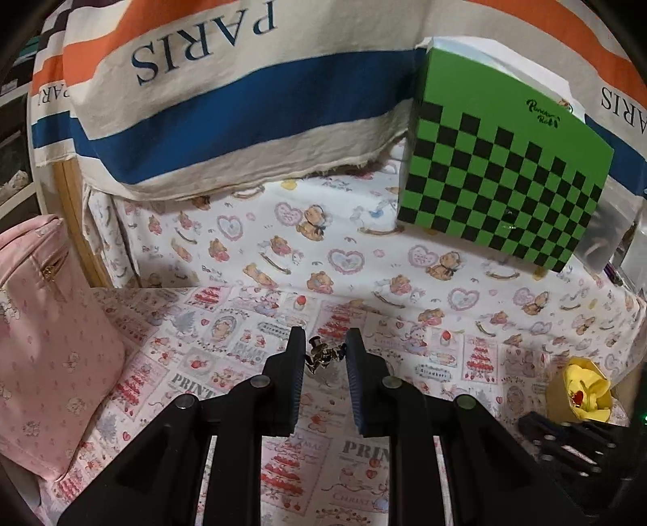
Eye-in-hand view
Report the depth value at the surface at (323, 405). Answer in m.
0.196
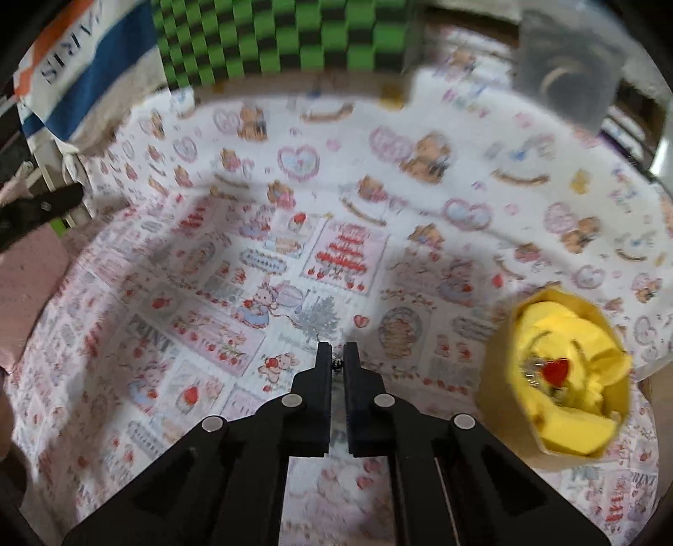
Report the depth value at the surface at (477, 272). Answer in m.
0.188
